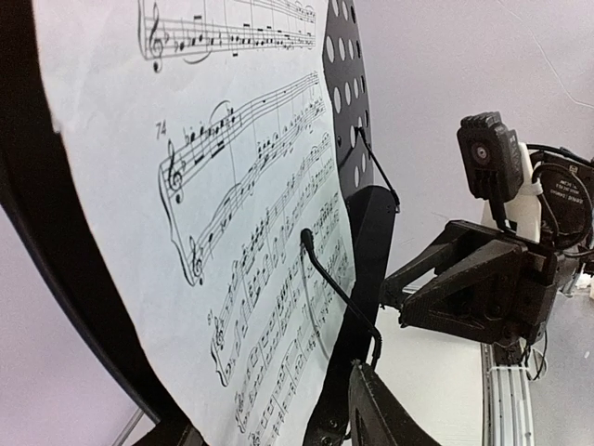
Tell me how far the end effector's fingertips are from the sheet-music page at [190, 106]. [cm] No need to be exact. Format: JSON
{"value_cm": 9}
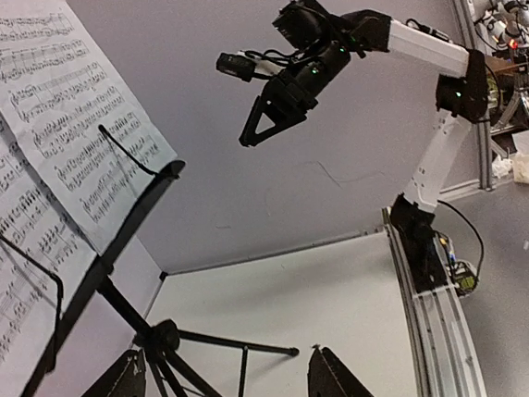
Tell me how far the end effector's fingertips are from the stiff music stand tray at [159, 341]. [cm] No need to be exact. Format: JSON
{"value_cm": 31}
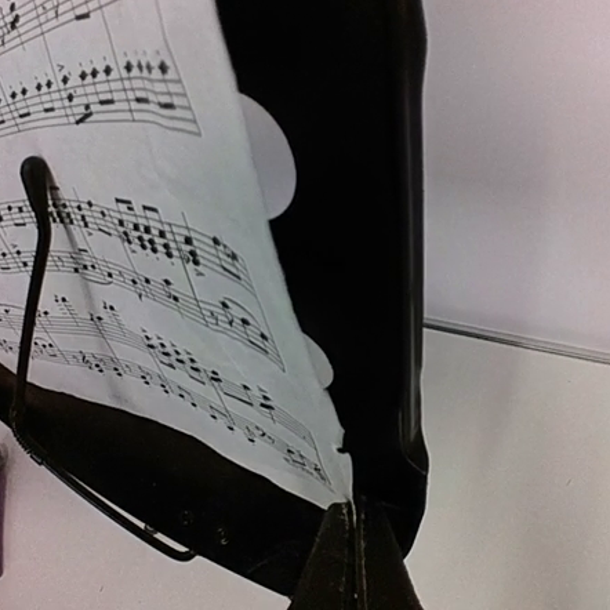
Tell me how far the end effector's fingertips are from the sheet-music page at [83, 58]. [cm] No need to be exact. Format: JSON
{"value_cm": 10}
